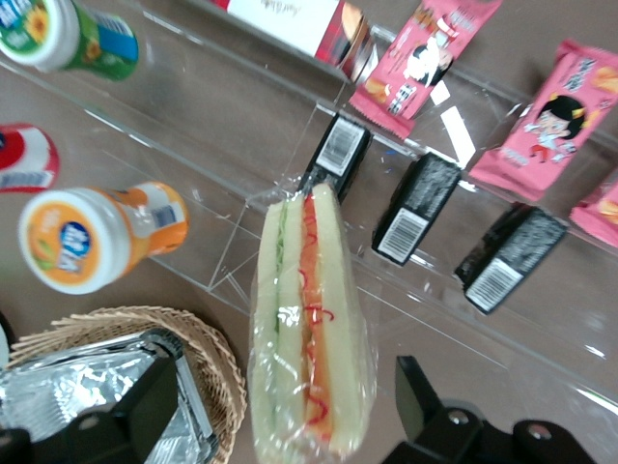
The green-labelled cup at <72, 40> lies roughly 25.0 cm from the fingertips.
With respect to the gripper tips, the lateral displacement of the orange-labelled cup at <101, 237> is 9.6 cm left.
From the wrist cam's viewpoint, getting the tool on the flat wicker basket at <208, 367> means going down.
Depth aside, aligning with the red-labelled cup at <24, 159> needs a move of 18.5 cm left and 8.9 cm up.
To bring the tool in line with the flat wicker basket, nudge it left.
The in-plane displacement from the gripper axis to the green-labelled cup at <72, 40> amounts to 14.9 cm left and 16.8 cm up.
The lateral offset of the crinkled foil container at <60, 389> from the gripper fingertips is 29.3 cm left.
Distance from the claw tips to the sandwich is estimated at 3.0 cm.
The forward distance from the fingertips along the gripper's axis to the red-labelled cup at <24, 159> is 10.4 cm.
